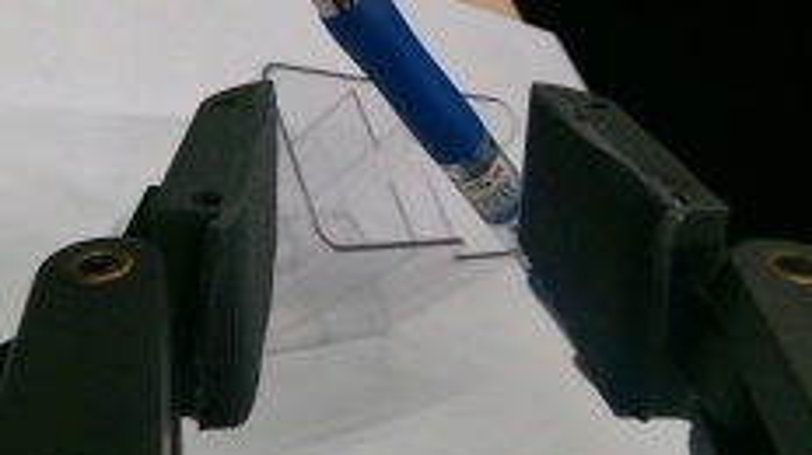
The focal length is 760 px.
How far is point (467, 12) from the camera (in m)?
0.576
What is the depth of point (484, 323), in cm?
39.5
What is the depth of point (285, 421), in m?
0.287
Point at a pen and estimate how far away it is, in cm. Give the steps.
Location: (362, 19)
Edge pixels: (392, 104), (439, 67)
Size in pixels = √((439 - 392)² + (104 - 67)²) = 60 px
True size ≈ 1.1 cm
Distance = focal length × true size / size in pixels = 760 × 1.1 / 60 = 13.9 cm
